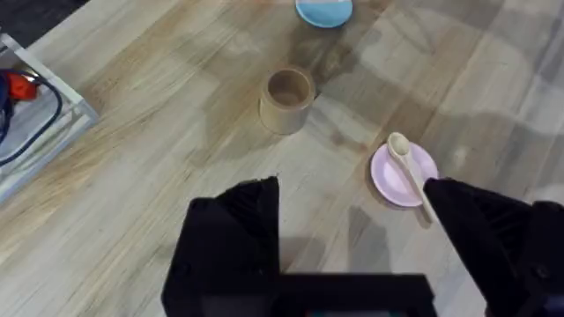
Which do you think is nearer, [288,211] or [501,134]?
[288,211]

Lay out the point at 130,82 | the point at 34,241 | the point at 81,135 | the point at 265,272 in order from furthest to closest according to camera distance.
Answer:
the point at 130,82 > the point at 81,135 > the point at 34,241 > the point at 265,272

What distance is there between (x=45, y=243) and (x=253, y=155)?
0.748 feet

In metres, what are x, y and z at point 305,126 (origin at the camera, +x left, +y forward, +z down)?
(-0.031, 0.390, -0.043)

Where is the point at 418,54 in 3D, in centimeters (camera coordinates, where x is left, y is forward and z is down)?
(-19.1, 44.3, -14.8)

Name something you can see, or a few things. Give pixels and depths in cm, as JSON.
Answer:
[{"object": "cup", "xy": [288, 97], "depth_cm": 37.5}]

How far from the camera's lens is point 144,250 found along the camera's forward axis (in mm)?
326

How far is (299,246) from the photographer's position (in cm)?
34.2

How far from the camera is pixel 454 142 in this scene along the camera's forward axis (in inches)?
15.81

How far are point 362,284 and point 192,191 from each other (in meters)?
0.265

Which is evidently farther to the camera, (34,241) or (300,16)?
(300,16)

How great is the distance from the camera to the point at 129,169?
35.3 cm

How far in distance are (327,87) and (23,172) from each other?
35.2 cm

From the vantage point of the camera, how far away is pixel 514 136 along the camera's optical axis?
1.352 ft

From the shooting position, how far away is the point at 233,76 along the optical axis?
0.404 meters

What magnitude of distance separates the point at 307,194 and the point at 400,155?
0.384 feet

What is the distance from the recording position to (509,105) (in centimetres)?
42.8

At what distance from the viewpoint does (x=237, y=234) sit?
0.156 meters
